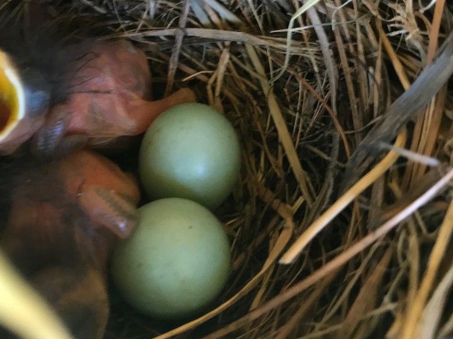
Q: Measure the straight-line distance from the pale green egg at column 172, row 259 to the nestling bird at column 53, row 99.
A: Approximately 1.2 inches
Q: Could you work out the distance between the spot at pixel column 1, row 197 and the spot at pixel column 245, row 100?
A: Approximately 1.7 inches
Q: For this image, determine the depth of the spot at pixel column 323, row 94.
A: Approximately 4.6 inches
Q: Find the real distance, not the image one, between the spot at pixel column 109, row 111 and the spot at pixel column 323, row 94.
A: Approximately 1.3 inches
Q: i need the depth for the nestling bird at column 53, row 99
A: Approximately 4.6 inches
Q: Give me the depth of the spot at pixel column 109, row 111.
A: Approximately 4.7 inches
